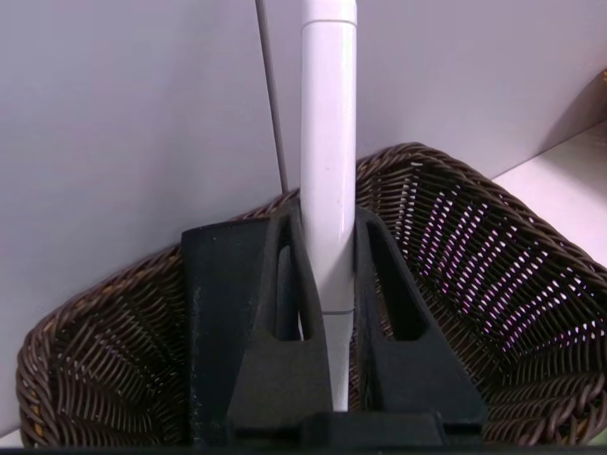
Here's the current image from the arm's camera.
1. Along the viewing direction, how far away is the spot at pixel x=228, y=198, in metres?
around 0.253m
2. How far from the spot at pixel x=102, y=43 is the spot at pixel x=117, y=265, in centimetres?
around 12.9cm
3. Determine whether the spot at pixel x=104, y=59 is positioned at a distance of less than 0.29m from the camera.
yep
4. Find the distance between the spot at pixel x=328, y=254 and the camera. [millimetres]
around 145mm
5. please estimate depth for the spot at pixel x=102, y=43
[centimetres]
around 16.2cm
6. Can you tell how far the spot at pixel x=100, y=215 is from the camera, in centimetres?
around 21.3cm
